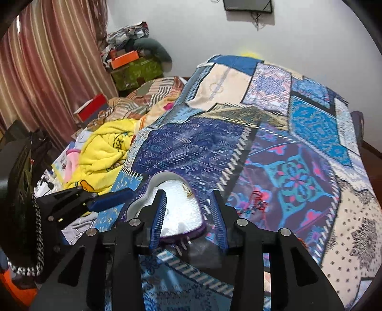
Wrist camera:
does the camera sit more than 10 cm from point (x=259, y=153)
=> yes
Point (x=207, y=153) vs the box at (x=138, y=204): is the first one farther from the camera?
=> yes
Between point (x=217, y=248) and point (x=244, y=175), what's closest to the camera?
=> point (x=217, y=248)
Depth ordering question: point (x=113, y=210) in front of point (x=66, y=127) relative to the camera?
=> yes
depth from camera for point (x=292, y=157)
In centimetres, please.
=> 20.3 cm
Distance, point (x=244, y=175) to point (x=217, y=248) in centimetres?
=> 11.5 cm
